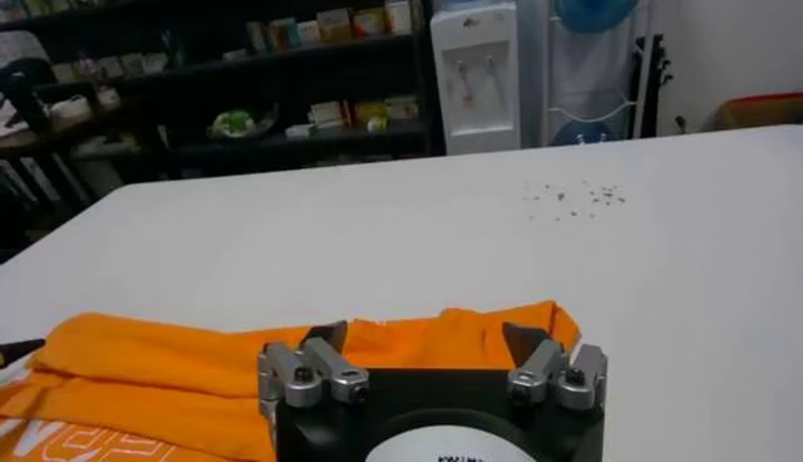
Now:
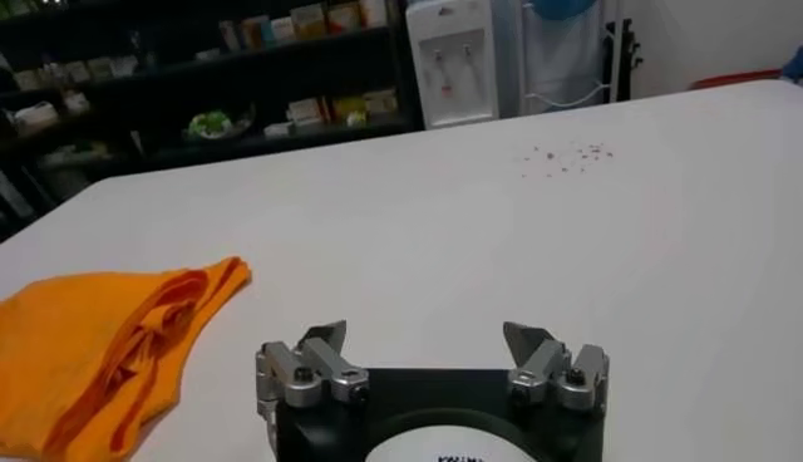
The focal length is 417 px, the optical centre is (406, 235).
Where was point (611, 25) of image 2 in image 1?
[641, 40]
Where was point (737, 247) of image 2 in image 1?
[742, 320]
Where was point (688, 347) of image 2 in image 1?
[678, 430]
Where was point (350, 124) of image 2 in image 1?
[370, 130]
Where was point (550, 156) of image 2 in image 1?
[560, 196]
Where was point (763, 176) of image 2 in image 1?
[778, 238]
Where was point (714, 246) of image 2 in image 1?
[718, 316]
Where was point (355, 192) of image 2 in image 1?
[363, 221]
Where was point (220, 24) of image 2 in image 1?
[248, 25]
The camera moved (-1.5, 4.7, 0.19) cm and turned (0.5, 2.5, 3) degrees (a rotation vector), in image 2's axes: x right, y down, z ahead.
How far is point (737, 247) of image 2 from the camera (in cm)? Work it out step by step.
Same point in image 1: (742, 320)
Lens distortion: small
With the camera's turn undone = (742, 320) rotated by (-0.5, -2.5, -3) degrees = (717, 304)
Parallax in y = 304 − 247 = 57 px
Pixels from centre = 304 − 235 = 69 px
Depth = (focal length × move down − pixels from centre × move ahead) / parallax = (417 × 4.7 − 69 × 0.19) / 57 = (1959.9 − 13.11) / 57 = 1946.79 / 57 = 34.2 cm
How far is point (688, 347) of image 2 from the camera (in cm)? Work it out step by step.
Same point in image 1: (678, 430)
Lens distortion: small
With the camera's turn undone = (678, 430) rotated by (-0.5, -2.5, -3) degrees = (663, 415)
Parallax in y = 415 − 347 = 68 px
Pixels from centre = 415 − 235 = 180 px
Depth = (focal length × move down − pixels from centre × move ahead) / parallax = (417 × 4.7 − 180 × 0.19) / 68 = (1959.9 − 34.2) / 68 = 1925.7 / 68 = 28.3 cm
